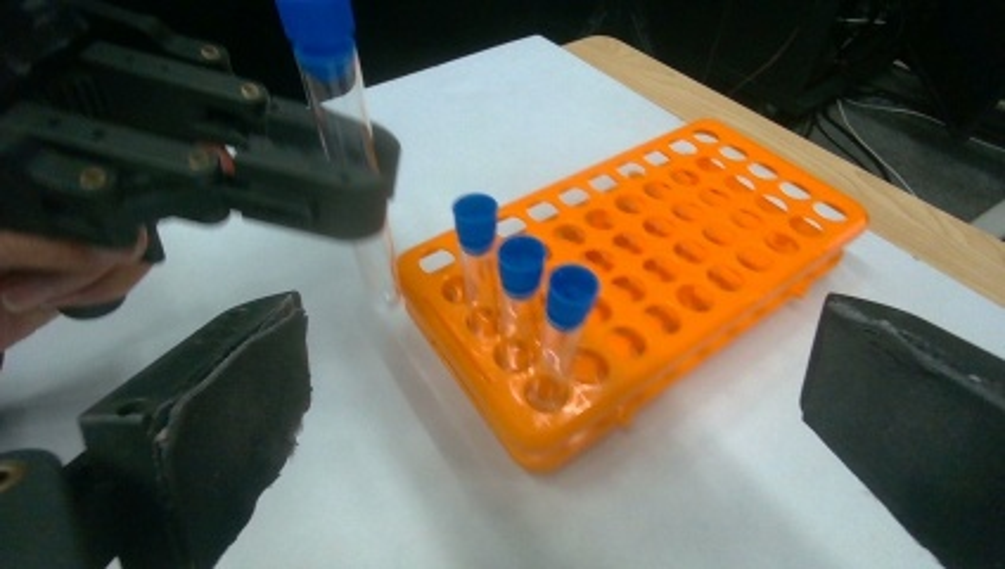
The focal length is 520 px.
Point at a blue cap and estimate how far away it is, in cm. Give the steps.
Pixel: (475, 207)
Edges: (475, 195), (475, 254)
Size in the image = 254 - 195 = 59 px
Physical size ≈ 2.2 cm
Depth = focal length · physical size / size in the image = 520 · 2.2 / 59 = 19.4 cm
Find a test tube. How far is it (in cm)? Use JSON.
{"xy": [574, 285], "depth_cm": 16.0}
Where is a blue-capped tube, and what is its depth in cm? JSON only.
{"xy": [522, 250], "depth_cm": 17.1}
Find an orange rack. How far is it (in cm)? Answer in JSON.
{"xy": [707, 231], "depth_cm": 27.9}
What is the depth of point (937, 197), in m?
1.34
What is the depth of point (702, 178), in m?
0.30
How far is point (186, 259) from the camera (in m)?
0.33
